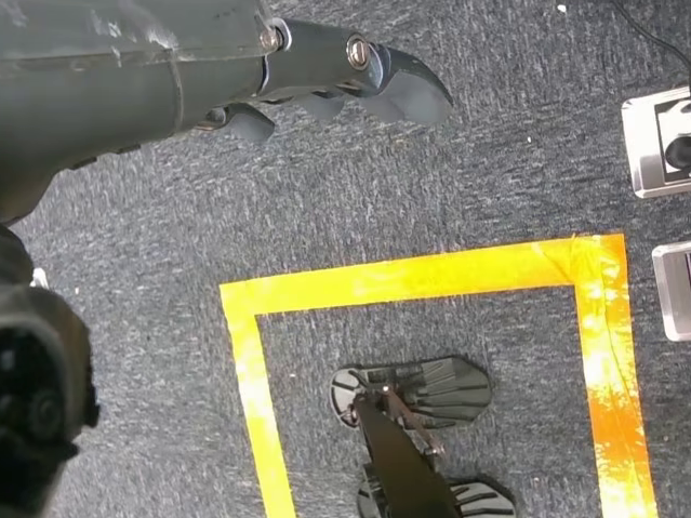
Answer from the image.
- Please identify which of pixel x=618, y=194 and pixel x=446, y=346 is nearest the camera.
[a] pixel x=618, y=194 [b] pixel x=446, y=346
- a
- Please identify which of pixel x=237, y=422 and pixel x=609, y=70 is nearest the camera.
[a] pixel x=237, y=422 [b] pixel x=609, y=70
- b
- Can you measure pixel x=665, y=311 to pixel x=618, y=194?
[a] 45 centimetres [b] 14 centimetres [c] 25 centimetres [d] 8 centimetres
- b
